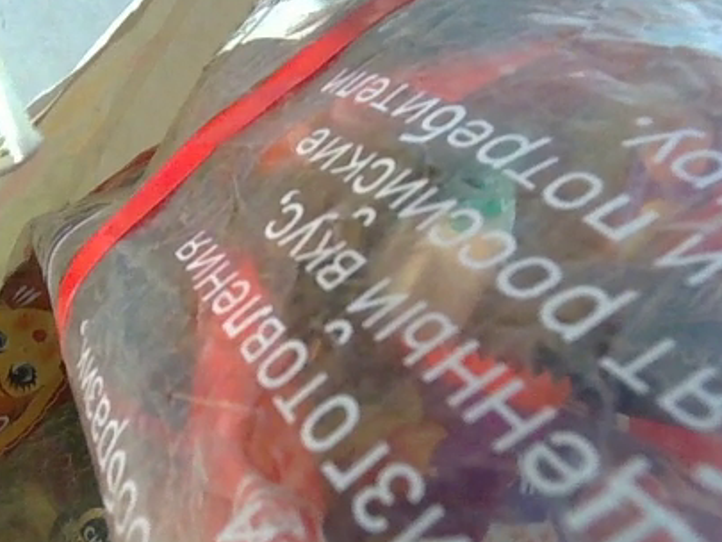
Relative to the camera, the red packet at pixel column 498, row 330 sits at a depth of 6.2 cm.
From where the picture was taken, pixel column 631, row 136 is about 7.2 cm away.
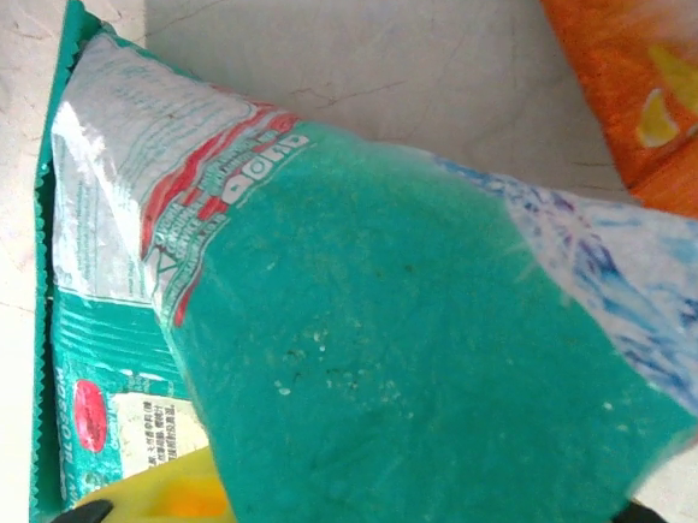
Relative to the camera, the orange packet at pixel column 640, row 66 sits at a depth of 6.5 cm.
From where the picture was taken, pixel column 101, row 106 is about 9.5 cm away.
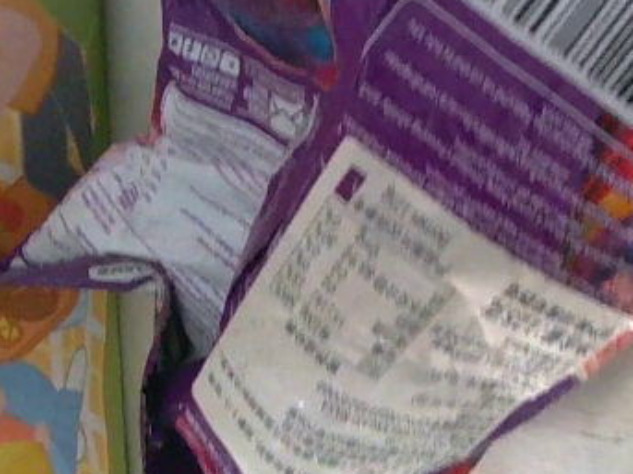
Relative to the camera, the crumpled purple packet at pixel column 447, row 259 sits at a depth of 8.8 cm.
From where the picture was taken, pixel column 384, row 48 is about 8.6 cm away.
